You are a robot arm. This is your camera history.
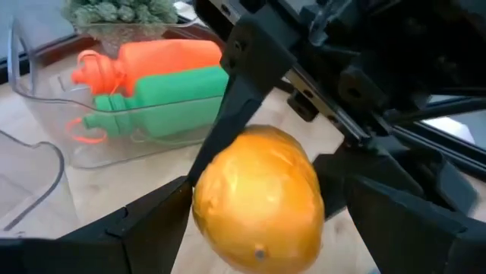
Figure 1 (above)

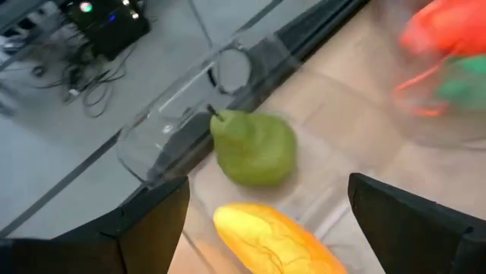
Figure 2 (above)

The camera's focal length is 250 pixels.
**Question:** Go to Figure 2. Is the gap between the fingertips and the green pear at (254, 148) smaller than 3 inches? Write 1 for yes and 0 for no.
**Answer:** 0

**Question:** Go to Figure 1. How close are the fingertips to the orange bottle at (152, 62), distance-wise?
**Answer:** 10.2 inches

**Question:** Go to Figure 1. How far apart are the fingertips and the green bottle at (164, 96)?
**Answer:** 7.8 inches

